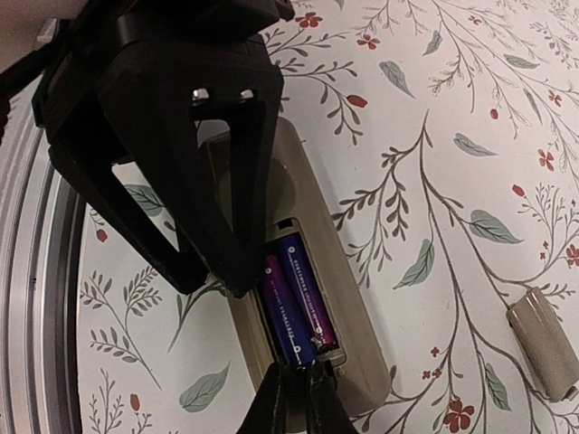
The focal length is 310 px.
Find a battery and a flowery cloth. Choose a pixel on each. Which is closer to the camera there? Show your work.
Battery: pixel (280, 306), depth ≈ 10.3 cm
Flowery cloth: pixel (432, 108), depth ≈ 15.3 cm
Depths: 10.3 < 15.3
Closer to the camera: battery
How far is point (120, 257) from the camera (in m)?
0.14
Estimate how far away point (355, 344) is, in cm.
9.8
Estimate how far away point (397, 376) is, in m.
0.11
